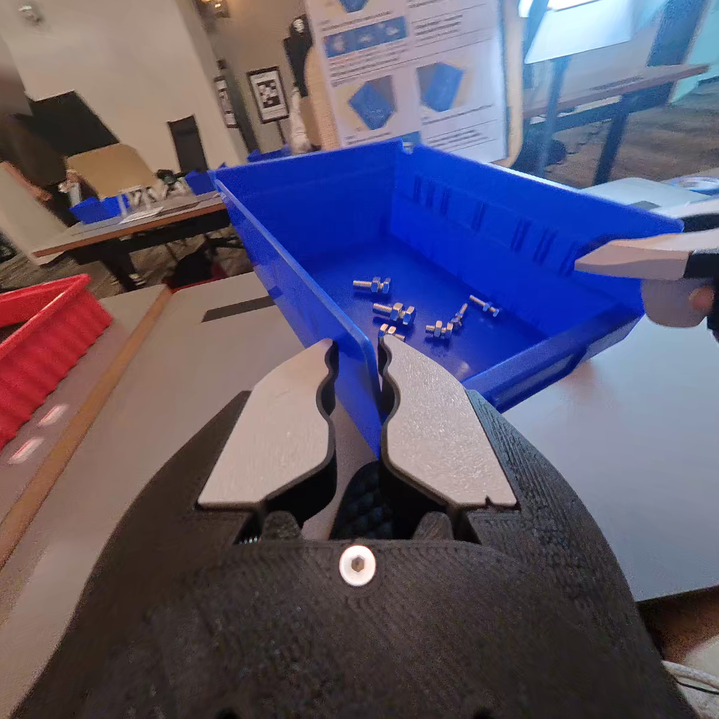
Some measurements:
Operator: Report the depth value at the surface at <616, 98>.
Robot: 66.6 inches
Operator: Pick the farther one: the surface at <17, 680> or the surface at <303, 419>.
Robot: the surface at <17, 680>
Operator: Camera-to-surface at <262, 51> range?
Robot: 159.6 inches
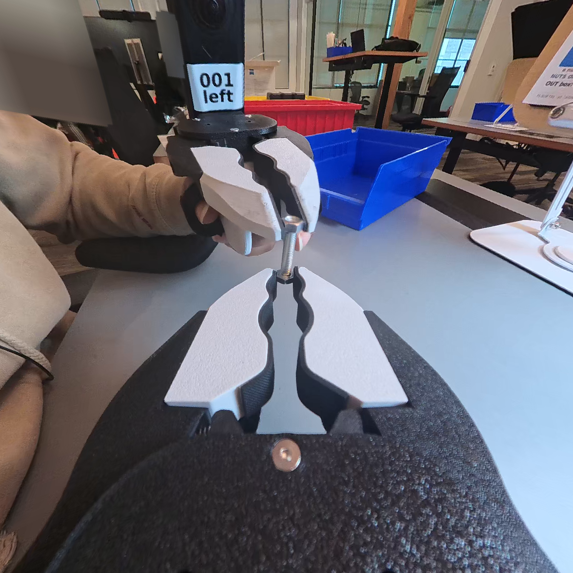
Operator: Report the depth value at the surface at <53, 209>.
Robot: 10.6 inches
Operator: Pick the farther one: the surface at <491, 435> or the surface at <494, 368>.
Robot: the surface at <494, 368>
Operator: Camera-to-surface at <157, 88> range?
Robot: 94.1 inches
